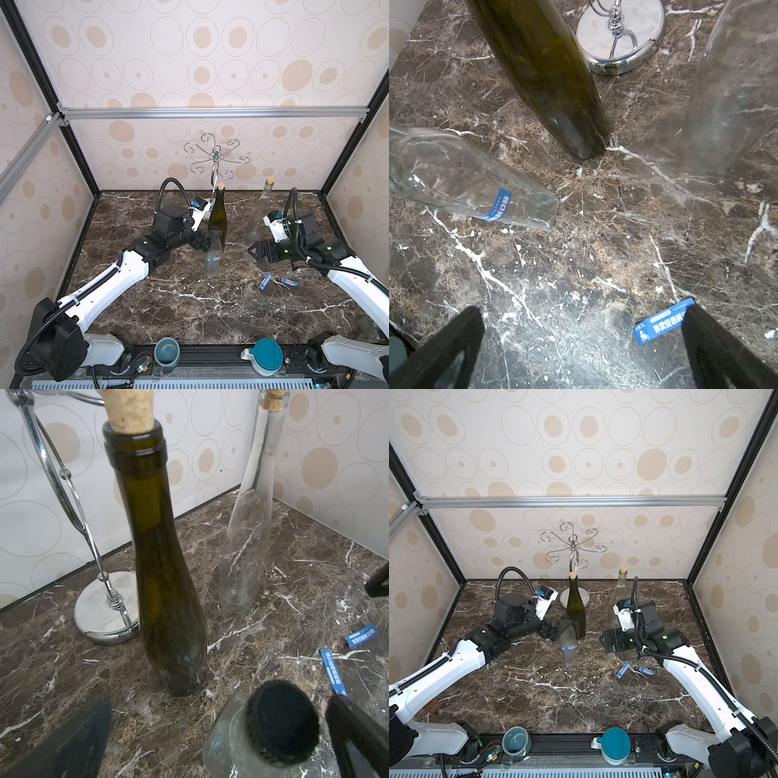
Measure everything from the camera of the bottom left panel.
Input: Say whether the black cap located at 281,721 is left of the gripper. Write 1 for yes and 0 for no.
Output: 0
